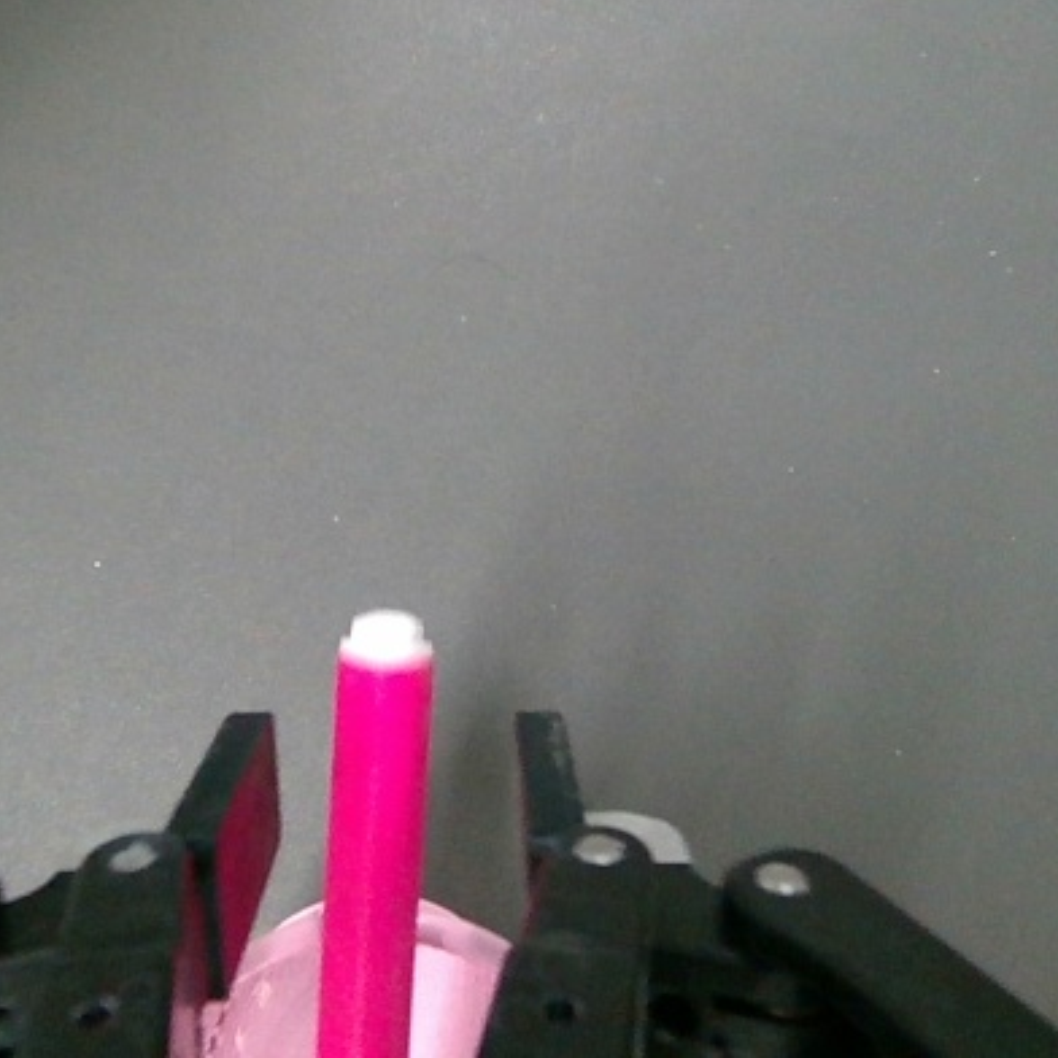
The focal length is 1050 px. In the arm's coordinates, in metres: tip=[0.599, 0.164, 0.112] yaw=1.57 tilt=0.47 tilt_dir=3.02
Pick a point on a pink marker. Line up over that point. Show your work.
Pink marker: at (379, 816)
Where the gripper would land: (396, 817)
Error right in the picture ≈ -0.002 m
Error up in the picture ≈ -0.001 m
Picture right, in the arm's axes = (cos(yaw), sin(yaw)) = (cos(1.57), sin(1.57)) = (0.001, 1.000)
Picture up, in the arm's axes = (-sin(yaw), cos(yaw)) = (-1.000, 0.001)
Move = error right × picture right + error up × picture up = -0.002 × (0.001, 1.000) + (-0.001) × (-1.000, 0.001) = (0.001, -0.002) m
New position = tip + move = (0.599, 0.164) + (0.001, -0.002) = (0.600, 0.162) m
Distance to move = √(0.001² + (-0.002)²) = 0.002 m
Lined up already (within 0.02 m)? 0.002 < 0.02, so yes
